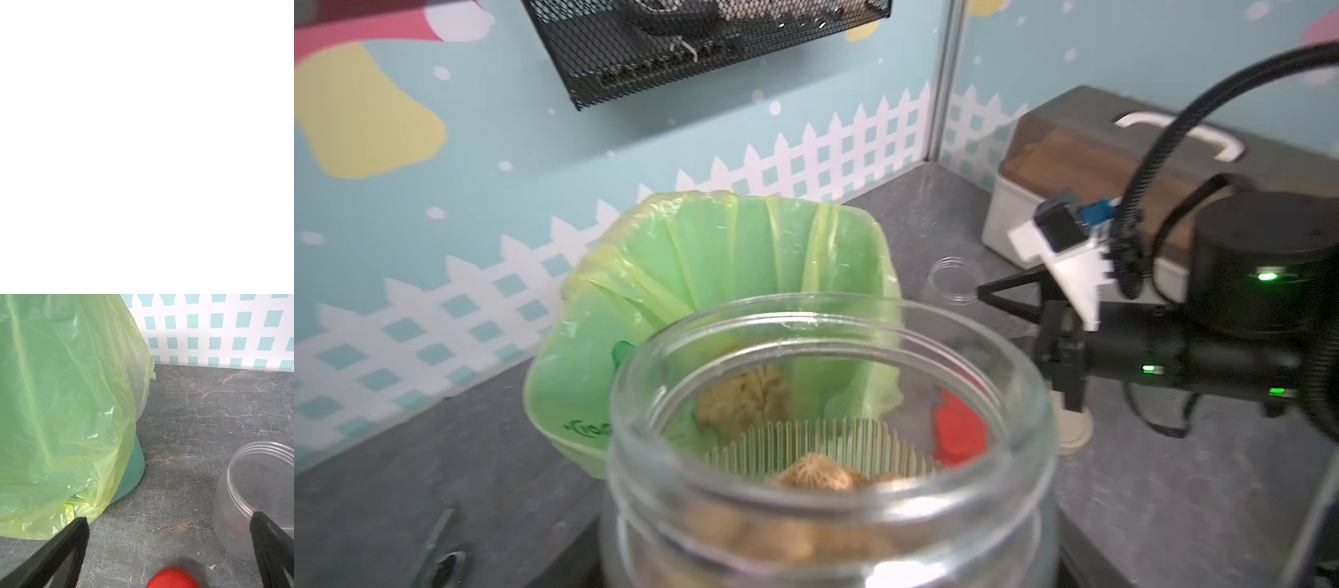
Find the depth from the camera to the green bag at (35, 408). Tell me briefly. Its depth is about 106mm.
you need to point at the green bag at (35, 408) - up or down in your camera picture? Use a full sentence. It has to go up to point at the green bag at (35, 408).
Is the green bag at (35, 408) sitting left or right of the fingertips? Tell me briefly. Left, that's it.
